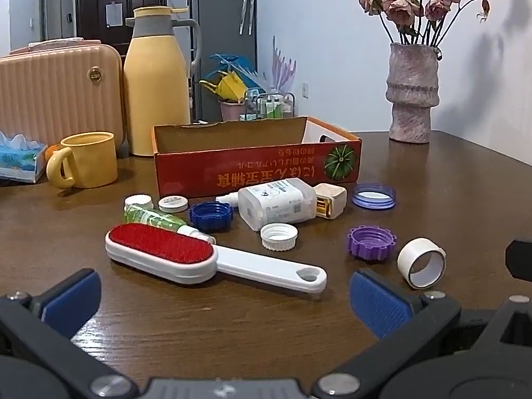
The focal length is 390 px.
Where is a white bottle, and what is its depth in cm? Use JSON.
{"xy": [287, 201], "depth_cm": 46.9}
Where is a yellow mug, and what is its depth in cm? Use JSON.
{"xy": [87, 156], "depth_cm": 62.0}
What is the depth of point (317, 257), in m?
0.41
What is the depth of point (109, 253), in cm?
40.3
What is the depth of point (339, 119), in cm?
183.7
